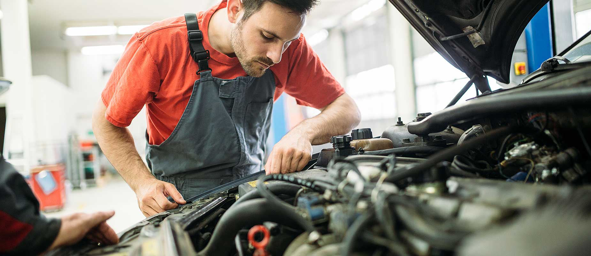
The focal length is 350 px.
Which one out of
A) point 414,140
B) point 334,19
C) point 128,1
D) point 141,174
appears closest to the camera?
point 414,140

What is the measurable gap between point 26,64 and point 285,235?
22.0 feet

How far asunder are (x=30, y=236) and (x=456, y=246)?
604mm

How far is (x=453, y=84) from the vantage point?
604 centimetres

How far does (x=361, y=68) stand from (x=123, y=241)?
8.01 meters

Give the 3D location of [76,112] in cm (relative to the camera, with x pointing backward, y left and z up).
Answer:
(-984, 620, 43)

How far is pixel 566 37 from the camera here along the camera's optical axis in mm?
1921

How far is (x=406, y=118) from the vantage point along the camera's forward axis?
7035 millimetres

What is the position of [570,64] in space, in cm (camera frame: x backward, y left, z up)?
(-89, -70, 16)

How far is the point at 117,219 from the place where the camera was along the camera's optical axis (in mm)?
4324

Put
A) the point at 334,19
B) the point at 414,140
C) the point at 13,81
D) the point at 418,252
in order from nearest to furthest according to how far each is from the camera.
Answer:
the point at 418,252
the point at 414,140
the point at 13,81
the point at 334,19

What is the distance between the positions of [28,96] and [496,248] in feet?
22.4

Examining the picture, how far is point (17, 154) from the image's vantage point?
4723 mm

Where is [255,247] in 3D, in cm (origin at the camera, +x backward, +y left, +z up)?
(-60, 7, -21)

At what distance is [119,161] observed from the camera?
1387 mm

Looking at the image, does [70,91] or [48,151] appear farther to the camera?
[70,91]

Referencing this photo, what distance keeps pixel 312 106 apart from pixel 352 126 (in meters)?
0.25

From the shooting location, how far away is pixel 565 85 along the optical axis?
0.56 metres

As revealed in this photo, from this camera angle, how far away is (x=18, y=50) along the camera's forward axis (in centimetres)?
553

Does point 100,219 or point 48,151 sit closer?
point 100,219

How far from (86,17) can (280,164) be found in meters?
7.86

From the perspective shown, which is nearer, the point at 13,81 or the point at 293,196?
the point at 293,196

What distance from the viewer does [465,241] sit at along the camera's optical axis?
321 mm
